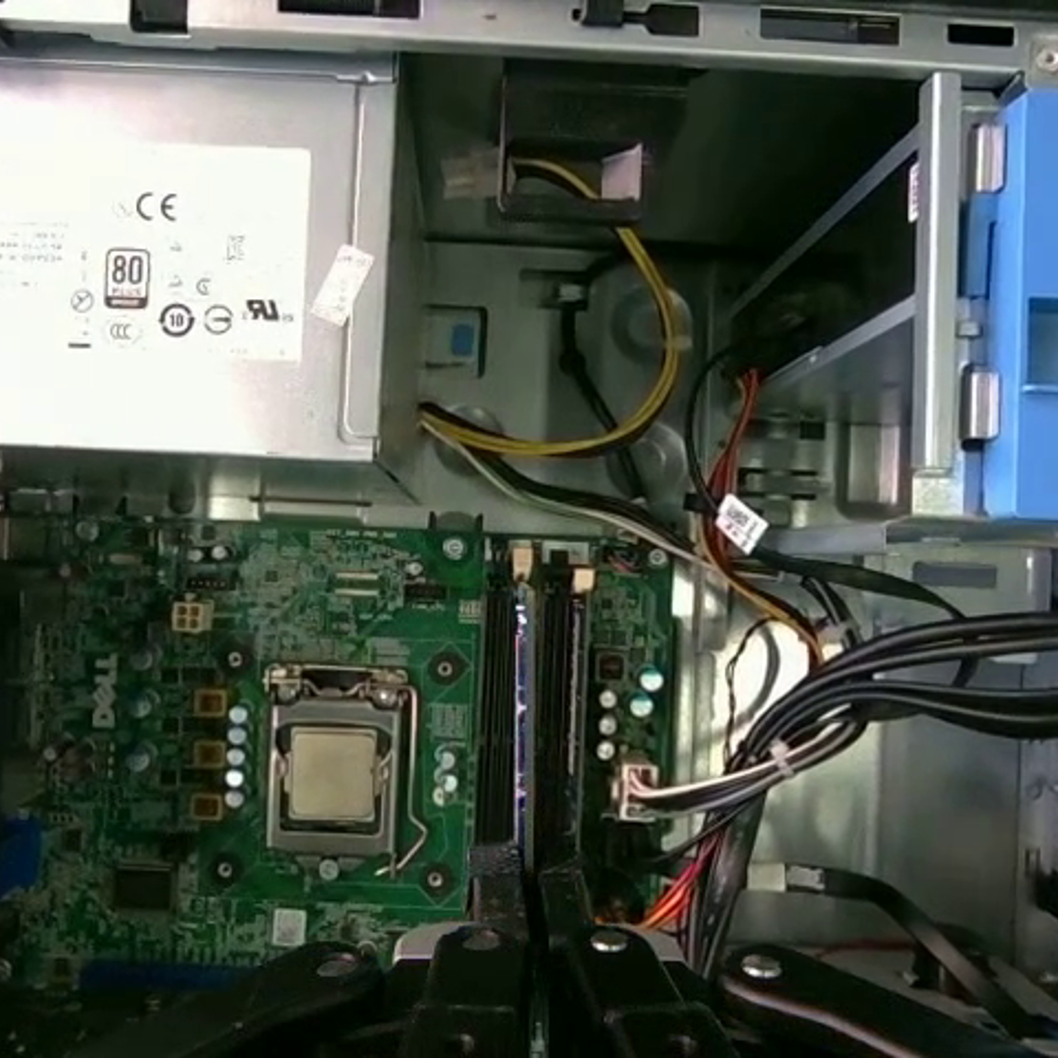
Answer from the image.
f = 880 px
<question>Which direction, right or left, would a camera pan that heads toward the CPU socket?</question>
<answer>left</answer>
<question>The CPU socket lands on which side, left or right, if the image is flipped top-to-bottom?</question>
<answer>left</answer>
